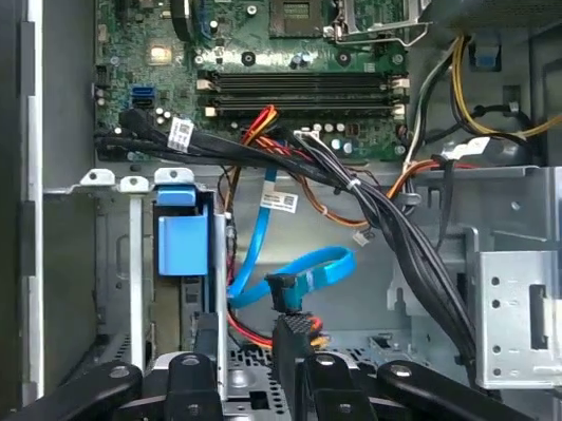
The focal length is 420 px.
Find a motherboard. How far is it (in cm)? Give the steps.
Location: (231, 15)
Endpoints: (97, 38), (396, 38)
Apparent span = 396 - 97 = 299 px
Actual span ≈ 23.2 cm
Depth = focal length * actual span / apparent span = 420 * 23.2 / 299 = 32.6 cm
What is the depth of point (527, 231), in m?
0.202
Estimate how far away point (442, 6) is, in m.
0.292
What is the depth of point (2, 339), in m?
0.169
